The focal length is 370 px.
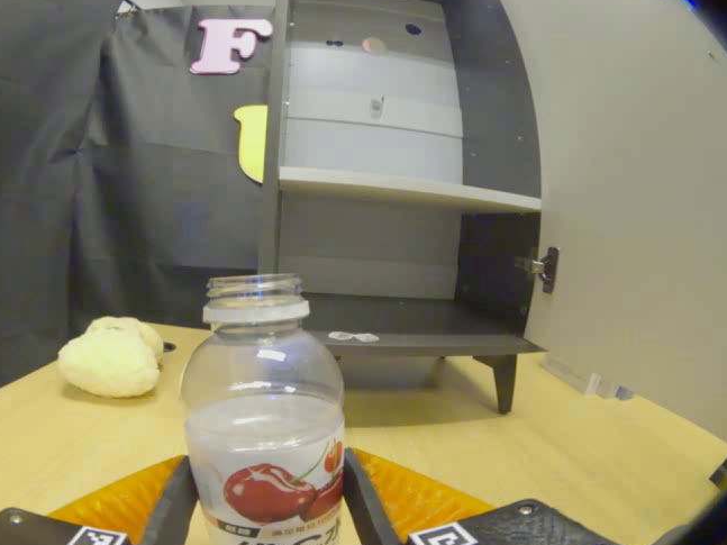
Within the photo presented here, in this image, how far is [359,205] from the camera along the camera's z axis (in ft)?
2.063

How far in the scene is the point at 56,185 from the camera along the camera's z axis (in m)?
0.677

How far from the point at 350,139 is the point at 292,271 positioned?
0.299 metres

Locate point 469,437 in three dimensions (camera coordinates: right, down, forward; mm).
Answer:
(157, 244, 424)

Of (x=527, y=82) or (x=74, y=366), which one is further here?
(x=527, y=82)

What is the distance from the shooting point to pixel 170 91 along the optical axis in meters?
0.872

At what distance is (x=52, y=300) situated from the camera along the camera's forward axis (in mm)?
670

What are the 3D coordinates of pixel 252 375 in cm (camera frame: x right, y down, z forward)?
(-3.4, 3.8, 10.7)

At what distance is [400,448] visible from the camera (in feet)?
1.292

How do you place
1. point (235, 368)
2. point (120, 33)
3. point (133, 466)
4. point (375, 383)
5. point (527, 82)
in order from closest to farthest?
point (235, 368)
point (133, 466)
point (527, 82)
point (375, 383)
point (120, 33)

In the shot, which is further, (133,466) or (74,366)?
(74,366)

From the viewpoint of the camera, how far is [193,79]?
2.996 ft

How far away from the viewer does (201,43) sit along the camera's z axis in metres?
0.948

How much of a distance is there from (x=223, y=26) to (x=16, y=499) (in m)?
1.560

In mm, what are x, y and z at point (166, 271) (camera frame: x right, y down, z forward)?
(-516, -3, 847)

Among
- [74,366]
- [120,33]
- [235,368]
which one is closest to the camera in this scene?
[235,368]

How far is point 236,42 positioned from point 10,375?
4.647 feet

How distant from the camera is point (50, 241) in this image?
0.664 metres

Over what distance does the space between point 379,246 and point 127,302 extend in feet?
2.325

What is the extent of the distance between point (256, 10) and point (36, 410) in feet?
5.242

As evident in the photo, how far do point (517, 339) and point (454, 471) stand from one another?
8.02 inches

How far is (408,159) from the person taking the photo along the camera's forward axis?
0.663 meters

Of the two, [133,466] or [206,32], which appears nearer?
[133,466]
